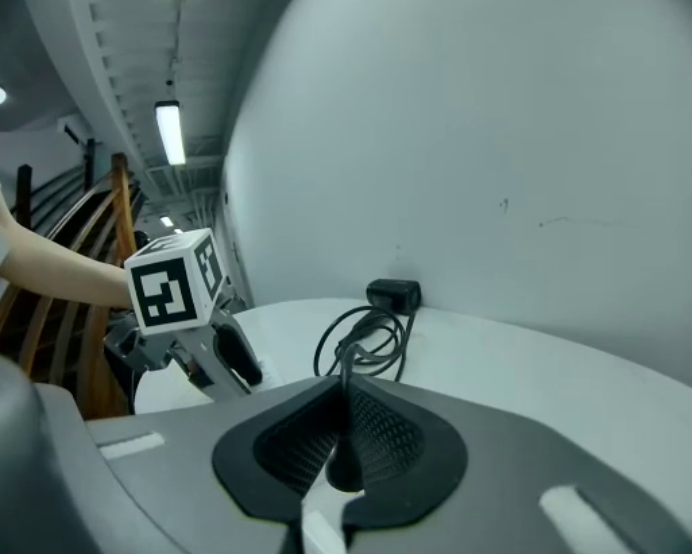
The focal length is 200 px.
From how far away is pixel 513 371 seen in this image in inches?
7.98

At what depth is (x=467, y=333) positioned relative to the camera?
1.041 ft

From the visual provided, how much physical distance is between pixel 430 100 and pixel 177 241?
0.470 m

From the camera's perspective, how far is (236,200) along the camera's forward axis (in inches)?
78.91

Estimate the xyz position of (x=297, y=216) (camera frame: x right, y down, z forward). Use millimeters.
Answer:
(-217, -272, 875)

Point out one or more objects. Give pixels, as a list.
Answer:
- black plug (340, 456)

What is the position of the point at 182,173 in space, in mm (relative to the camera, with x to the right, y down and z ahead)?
(-2617, -1667, 2525)

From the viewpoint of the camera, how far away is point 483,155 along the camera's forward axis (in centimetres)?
27.3

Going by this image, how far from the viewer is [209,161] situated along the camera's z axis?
96.29 inches

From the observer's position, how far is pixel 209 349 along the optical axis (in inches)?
6.94

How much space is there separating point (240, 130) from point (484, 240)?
1978mm

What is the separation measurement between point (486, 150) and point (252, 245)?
1.853m

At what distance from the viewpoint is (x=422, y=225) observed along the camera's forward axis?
411 millimetres

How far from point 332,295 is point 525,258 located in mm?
640

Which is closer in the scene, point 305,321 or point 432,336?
point 432,336

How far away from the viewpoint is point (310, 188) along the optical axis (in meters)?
0.726

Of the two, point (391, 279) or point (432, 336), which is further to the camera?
point (391, 279)

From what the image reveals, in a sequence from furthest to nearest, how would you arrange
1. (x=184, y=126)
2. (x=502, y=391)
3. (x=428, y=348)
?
1. (x=184, y=126)
2. (x=428, y=348)
3. (x=502, y=391)
